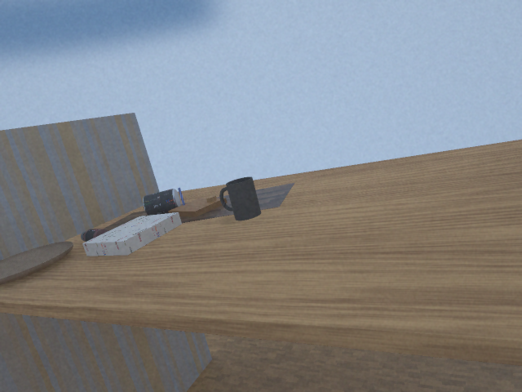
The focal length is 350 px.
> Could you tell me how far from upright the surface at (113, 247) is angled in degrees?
0
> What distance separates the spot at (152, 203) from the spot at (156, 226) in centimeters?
27.9
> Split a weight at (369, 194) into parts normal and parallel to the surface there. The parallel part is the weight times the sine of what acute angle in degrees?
0
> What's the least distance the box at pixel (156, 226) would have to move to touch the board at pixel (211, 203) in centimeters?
5.8
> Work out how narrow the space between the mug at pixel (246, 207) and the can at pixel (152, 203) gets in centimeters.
29.9
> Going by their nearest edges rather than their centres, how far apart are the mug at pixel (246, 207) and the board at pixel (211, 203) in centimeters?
13.7
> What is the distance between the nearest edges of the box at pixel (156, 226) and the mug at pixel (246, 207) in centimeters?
14.0
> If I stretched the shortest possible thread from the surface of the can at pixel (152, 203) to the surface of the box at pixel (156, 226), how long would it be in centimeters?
10.8
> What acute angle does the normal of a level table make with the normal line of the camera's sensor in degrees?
78
